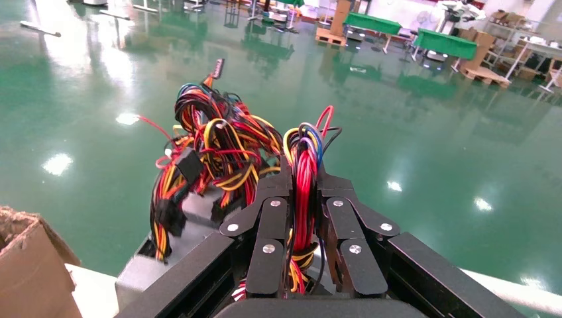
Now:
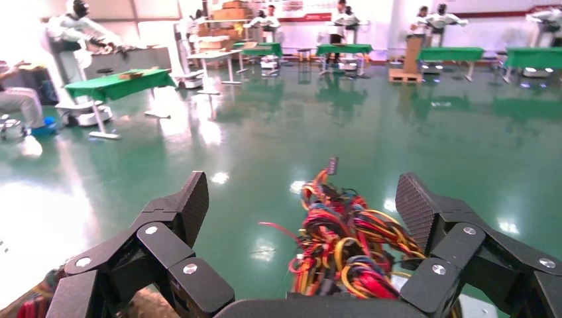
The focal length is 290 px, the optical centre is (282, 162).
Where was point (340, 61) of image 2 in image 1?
[271, 10]
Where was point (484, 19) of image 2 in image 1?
out of view
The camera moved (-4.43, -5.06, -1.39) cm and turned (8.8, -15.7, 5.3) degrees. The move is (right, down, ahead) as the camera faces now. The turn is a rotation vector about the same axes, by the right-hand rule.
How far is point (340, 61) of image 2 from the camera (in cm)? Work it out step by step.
In image 1: (271, 10)
Lens distortion: small
Corrected for the turn = (271, 10) rotated by (-8.8, 15.7, -5.3) degrees = (338, 59)
Disparity in x = 338 - 340 = -2 px, too small to triangulate
Depth by eye: about 542.8 cm
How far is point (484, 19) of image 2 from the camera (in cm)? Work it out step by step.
In image 1: out of view, so can't triangulate
Depth by eye: about 471.1 cm
